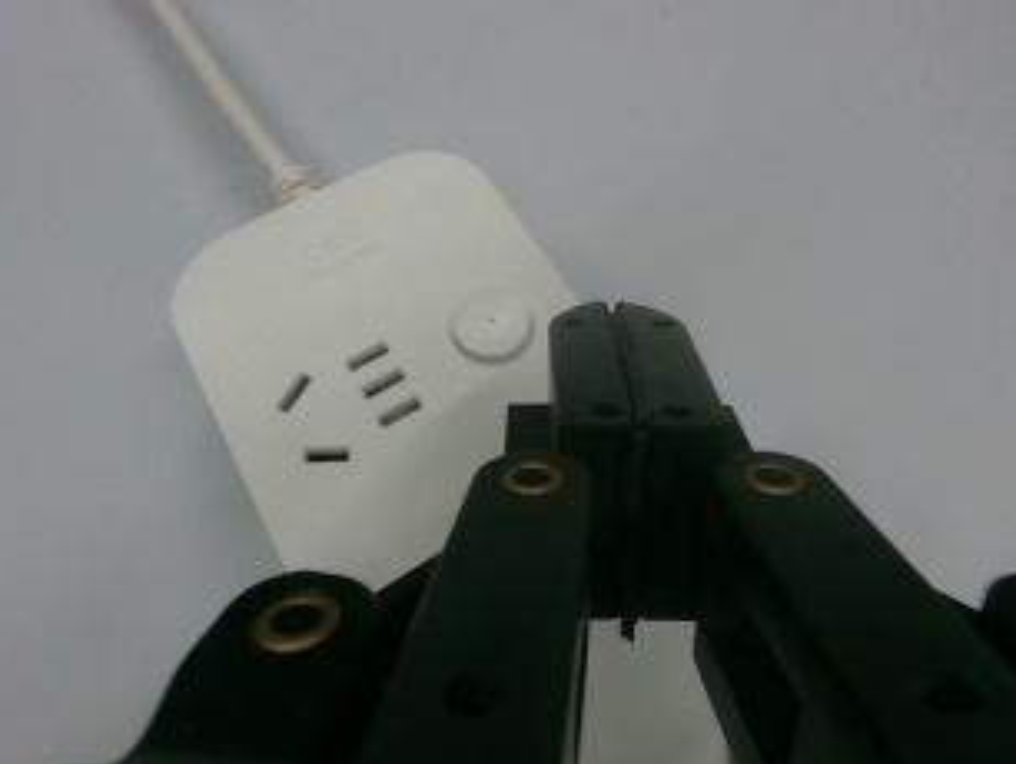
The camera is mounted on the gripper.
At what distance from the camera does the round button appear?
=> 13 centimeters
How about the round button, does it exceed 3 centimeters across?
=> no
